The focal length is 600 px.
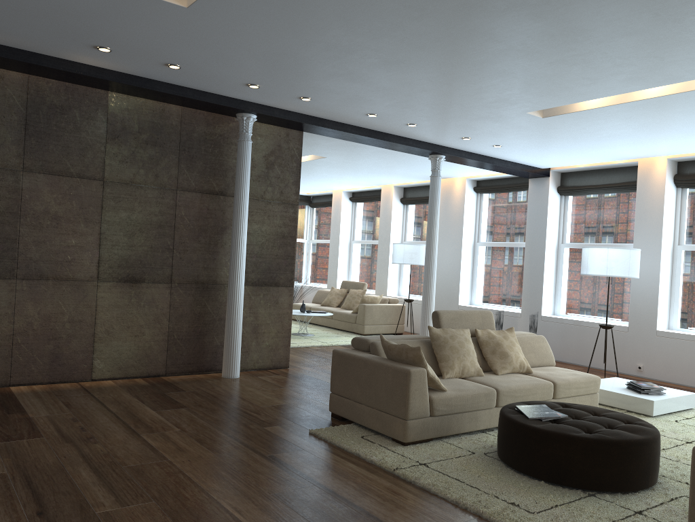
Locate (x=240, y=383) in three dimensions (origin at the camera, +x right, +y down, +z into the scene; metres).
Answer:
(-1.13, 1.29, 6.37)

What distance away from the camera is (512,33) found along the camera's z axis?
4181 millimetres

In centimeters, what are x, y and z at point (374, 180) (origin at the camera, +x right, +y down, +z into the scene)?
(55, -161, 1203)

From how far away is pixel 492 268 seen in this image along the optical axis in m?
10.9

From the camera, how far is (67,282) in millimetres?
5848

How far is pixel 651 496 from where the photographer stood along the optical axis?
3.71m

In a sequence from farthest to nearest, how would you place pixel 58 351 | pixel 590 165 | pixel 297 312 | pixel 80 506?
pixel 297 312 → pixel 590 165 → pixel 58 351 → pixel 80 506

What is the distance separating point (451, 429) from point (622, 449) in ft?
4.38

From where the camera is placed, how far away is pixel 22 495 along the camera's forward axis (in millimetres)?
3208

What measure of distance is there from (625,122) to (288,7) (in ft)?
13.5

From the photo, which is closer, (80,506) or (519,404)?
(80,506)

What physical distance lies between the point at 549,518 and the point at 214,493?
1.86 metres

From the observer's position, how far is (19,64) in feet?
17.2

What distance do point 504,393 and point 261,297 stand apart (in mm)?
3191

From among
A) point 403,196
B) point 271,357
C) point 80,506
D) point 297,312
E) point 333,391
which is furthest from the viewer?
point 403,196

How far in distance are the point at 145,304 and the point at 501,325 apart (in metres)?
5.40

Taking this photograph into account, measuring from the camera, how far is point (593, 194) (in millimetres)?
9403

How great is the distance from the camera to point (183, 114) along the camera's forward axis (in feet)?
21.2

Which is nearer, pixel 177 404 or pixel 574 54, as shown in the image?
pixel 574 54

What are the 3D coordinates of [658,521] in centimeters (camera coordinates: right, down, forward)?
(172, 144, 334)

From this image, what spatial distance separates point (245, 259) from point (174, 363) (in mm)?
1353

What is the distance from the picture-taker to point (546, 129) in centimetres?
691
